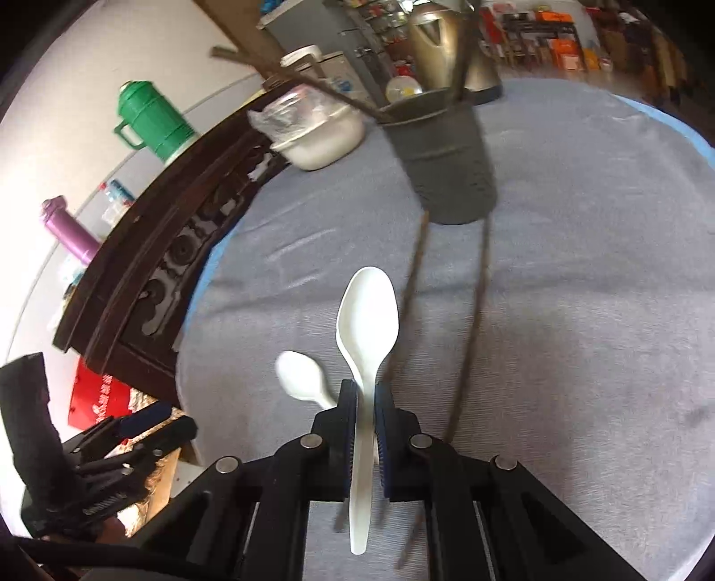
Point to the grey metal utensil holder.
(x=447, y=157)
